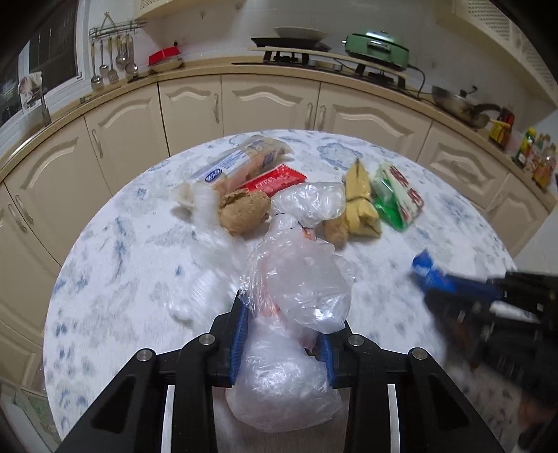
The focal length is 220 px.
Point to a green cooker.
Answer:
(379, 48)

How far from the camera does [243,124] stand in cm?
80.6

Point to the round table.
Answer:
(122, 251)

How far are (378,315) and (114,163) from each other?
1.114 m

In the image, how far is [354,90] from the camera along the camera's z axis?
22.37 inches

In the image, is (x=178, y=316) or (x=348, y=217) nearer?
(x=178, y=316)

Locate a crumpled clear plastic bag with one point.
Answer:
[296,285]

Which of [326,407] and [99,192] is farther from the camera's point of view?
[99,192]

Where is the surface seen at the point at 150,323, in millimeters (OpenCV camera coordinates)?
(-73, 44, 102)

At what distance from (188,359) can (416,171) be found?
0.329 metres

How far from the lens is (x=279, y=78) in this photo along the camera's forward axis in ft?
2.034

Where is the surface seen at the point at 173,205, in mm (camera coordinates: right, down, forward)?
(-91, -34, 168)

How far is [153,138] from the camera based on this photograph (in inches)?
35.43

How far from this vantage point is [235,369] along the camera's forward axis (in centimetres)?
7.0

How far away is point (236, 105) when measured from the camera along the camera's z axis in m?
0.745

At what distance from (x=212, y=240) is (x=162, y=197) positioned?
0.265ft

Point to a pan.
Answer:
(457, 104)

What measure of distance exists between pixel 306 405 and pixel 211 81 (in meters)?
1.007

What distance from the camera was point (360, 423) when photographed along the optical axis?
1.62 inches

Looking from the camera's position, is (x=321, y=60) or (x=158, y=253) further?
(x=321, y=60)

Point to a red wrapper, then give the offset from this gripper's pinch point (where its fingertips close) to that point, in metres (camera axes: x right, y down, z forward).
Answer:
(275, 181), offset (-0.005, -0.088, 0.049)

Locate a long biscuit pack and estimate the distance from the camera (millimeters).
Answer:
(241, 163), 180 millimeters

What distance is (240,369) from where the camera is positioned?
0.076 metres
